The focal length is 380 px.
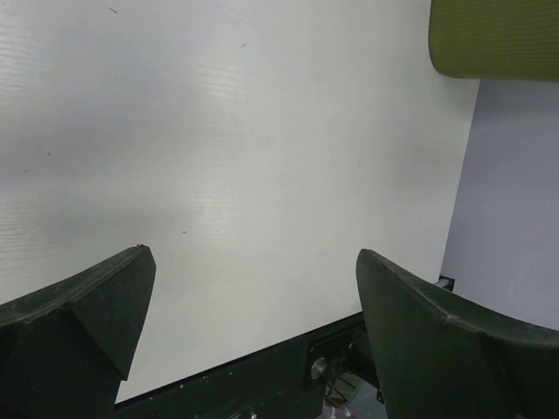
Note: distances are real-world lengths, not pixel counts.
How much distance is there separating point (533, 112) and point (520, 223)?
0.187 metres

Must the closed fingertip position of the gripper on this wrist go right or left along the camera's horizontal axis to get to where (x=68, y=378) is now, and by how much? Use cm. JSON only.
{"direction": "left", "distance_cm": 3.9}

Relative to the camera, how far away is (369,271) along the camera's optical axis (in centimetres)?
12.9

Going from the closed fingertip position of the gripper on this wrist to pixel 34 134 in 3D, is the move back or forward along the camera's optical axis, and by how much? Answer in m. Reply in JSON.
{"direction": "forward", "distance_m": 0.081}

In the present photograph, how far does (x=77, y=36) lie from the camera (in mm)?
234

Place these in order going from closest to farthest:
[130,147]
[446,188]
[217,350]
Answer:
[130,147] < [217,350] < [446,188]

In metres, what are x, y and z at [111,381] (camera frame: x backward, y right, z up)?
(-0.109, -0.050, -0.051)

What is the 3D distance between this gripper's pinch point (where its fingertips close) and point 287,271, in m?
0.275

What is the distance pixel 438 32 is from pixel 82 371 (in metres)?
0.548

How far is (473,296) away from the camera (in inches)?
29.10

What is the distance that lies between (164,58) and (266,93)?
0.331ft

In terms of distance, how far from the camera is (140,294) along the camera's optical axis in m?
0.133

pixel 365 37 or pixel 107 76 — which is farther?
pixel 365 37

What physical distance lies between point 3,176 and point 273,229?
0.236 meters

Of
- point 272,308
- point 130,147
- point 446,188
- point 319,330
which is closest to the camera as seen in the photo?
point 130,147

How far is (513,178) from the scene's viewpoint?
66.9cm

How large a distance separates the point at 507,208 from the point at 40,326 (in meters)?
0.756

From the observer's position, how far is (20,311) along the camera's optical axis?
8.1 centimetres

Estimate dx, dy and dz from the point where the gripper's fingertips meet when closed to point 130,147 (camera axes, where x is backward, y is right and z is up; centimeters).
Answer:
(-12.4, -9.9, 6.3)

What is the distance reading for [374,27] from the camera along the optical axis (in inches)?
16.79

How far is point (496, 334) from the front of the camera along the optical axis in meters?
0.067

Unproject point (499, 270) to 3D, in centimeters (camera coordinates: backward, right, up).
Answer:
(-70.2, 40.1, -11.1)

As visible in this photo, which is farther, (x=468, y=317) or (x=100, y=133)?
(x=100, y=133)

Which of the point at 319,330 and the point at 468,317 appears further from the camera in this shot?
the point at 319,330

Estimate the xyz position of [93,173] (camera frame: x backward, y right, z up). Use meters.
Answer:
(-0.258, -0.130, 0.025)

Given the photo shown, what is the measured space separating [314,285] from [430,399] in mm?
380

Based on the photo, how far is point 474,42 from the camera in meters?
0.468
